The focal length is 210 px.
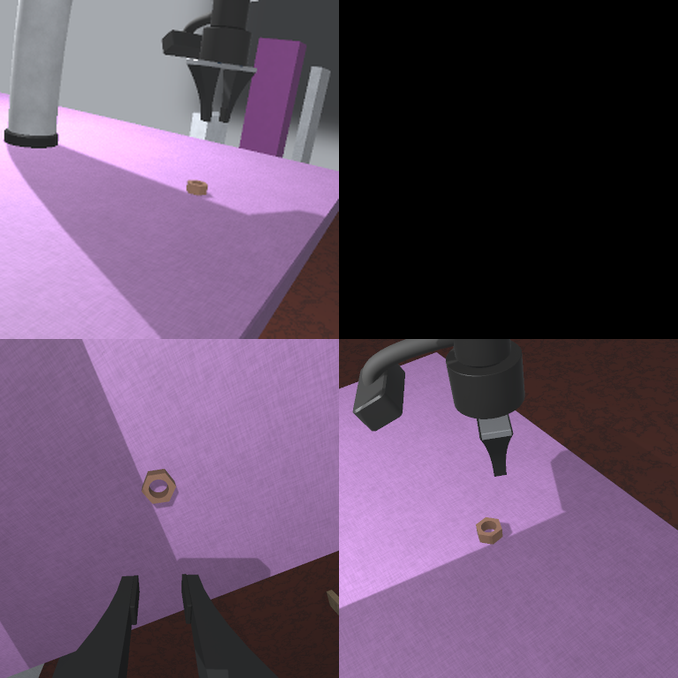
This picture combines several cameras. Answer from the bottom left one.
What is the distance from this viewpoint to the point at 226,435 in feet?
0.574

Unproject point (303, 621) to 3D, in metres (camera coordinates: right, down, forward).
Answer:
(1.102, 0.936, 1.809)

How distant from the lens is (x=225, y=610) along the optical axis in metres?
1.689

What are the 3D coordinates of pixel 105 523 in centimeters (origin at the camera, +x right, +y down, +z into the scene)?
(-6.3, 1.5, 20.3)

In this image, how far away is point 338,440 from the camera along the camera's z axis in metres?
0.184

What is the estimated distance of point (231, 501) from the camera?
0.664 ft

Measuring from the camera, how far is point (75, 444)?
169 millimetres

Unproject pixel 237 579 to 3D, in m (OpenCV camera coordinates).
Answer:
(0.078, 0.082, 0.248)

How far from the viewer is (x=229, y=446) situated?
0.179 meters

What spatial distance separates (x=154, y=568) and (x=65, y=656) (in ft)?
5.082

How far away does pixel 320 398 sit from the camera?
16.9cm

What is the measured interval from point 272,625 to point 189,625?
2.314 ft

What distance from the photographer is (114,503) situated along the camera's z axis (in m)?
0.194

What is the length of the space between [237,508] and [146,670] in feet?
7.864

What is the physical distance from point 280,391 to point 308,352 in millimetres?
27

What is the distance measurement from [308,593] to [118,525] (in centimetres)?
192.9

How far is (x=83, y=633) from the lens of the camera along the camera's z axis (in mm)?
274
